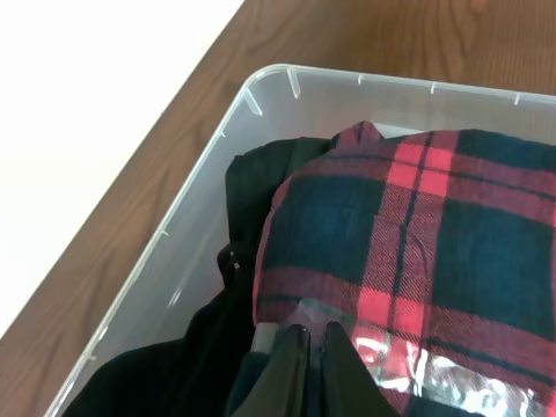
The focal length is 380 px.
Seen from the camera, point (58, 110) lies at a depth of 41.8 cm.
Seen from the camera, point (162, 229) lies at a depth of 25.9 cm.
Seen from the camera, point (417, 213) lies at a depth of 16.1 cm.
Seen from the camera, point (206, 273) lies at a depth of 30.5 cm.
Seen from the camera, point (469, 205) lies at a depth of 16.0 cm.
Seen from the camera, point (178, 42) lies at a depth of 53.3 cm.
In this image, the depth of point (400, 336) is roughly 13.6 cm.
